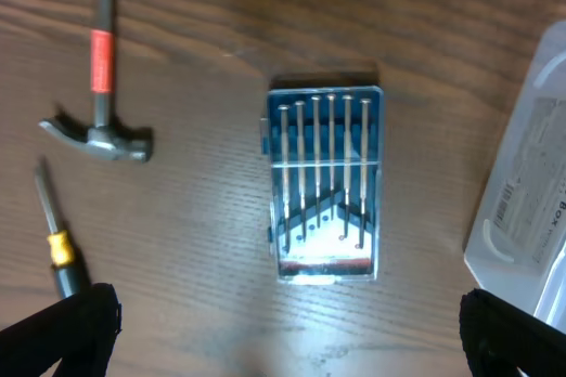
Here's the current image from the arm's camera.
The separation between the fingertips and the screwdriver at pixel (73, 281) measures 22.7 centimetres.
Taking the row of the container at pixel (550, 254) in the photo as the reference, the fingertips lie below it.
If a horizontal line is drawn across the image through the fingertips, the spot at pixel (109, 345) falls below it.
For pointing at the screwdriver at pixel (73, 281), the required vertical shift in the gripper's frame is down.
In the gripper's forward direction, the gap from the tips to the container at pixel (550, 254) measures 5.1 centimetres.
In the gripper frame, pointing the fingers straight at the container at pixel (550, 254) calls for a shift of 11.3 centimetres to the right and 2.2 centimetres down.
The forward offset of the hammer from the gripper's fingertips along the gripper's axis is 13.7 centimetres.
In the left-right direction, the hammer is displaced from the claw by 11.8 centimetres to the left.
